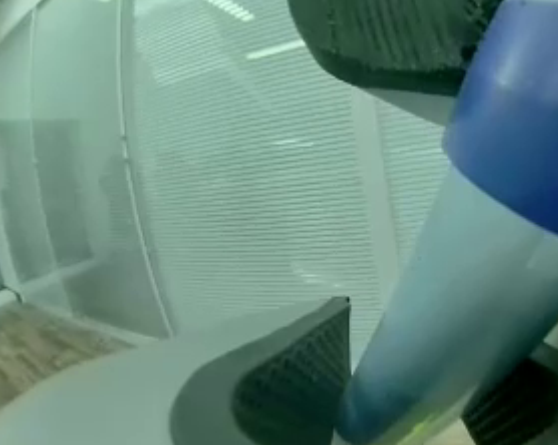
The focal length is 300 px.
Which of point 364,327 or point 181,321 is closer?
point 364,327

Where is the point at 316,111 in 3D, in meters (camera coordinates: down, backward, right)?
(-0.402, -1.057, 0.120)

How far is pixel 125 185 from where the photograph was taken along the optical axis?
1.658 m

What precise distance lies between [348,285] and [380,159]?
1.697ft

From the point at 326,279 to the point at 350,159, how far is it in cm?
49.6

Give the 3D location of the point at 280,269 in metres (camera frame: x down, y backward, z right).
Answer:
(0.197, -1.325, 0.001)

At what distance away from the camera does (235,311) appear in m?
1.525

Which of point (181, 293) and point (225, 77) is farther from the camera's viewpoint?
point (181, 293)

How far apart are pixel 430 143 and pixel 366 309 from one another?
70.2cm

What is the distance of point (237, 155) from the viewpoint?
1.268 metres

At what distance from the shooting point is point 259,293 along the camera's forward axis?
141.7 cm

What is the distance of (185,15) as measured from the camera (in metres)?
1.235

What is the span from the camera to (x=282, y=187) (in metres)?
1.208

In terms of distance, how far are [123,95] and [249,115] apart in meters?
0.812

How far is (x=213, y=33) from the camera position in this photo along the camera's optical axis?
3.883ft

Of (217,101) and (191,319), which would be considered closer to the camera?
(217,101)

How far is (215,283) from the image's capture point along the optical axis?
1.529 m

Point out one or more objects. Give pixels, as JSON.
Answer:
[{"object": "pale pole", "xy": [432, 339]}]
